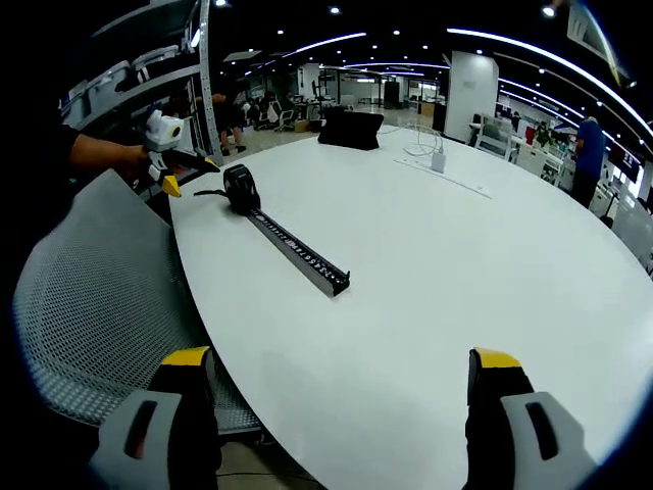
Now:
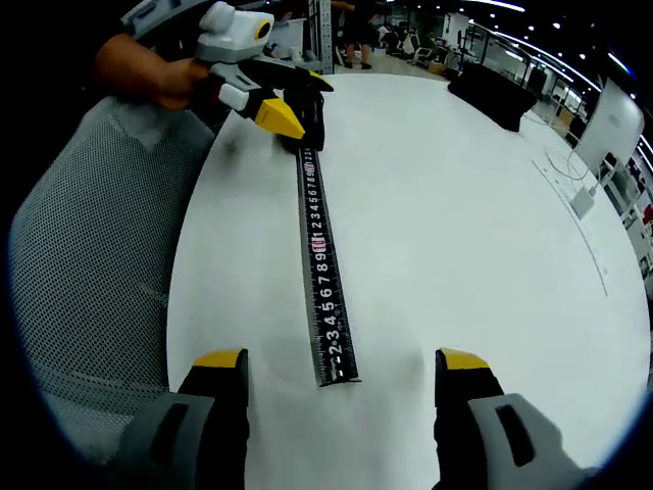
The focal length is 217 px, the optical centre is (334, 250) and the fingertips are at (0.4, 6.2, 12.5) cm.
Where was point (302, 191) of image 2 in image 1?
[271, 235]
